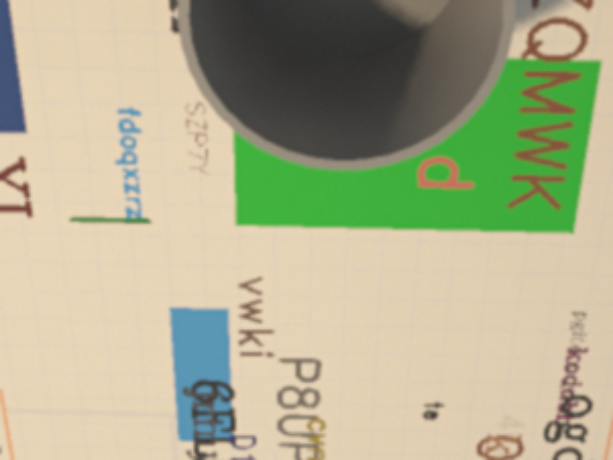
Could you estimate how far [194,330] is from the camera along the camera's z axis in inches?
16.12

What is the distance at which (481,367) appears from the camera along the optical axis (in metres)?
0.416

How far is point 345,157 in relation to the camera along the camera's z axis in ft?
0.912

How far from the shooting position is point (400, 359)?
41.5cm

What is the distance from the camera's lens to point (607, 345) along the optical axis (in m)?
0.408

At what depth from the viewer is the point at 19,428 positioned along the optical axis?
44.0 cm

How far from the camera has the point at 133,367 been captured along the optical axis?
0.420 meters

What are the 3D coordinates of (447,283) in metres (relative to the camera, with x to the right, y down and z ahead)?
(0.056, 0.021, 0.394)

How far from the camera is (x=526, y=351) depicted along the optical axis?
0.411 m

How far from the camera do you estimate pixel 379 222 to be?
380 mm
